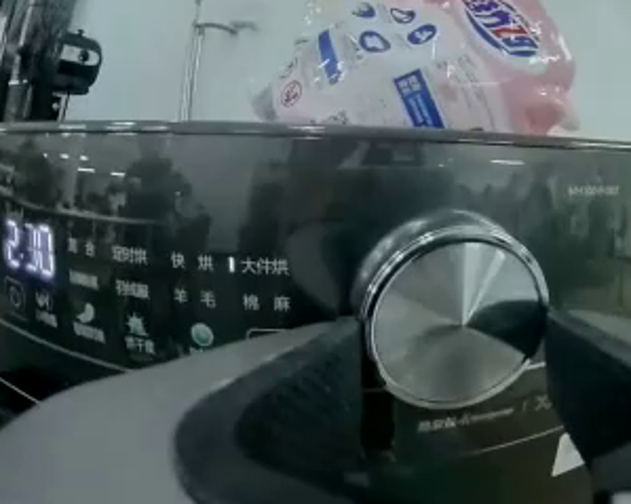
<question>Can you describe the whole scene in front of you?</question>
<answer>I'm looking closely at the dark, glossy control panel of an appliance, with a round metallic knob and rows of Chinese labels. My dark gripper fingers are on either side of the knob. A plastic package with pink and blue printing sits on top of the appliance, in front of a pale wall.</answer>
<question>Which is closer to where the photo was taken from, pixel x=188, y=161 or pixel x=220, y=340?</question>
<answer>Closer: pixel x=188, y=161</answer>
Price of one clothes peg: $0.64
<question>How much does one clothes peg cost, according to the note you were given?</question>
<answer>One clothes peg costs $0.64.</answer>
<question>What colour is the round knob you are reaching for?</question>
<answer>Silver</answer>
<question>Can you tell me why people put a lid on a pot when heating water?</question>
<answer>A lid keeps the heat in, so the water boils sooner.</answer>
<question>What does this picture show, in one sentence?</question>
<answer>It shows a gripper reaching for the round knob on an appliance's control panel, with a plastic package resting on top.</answer>
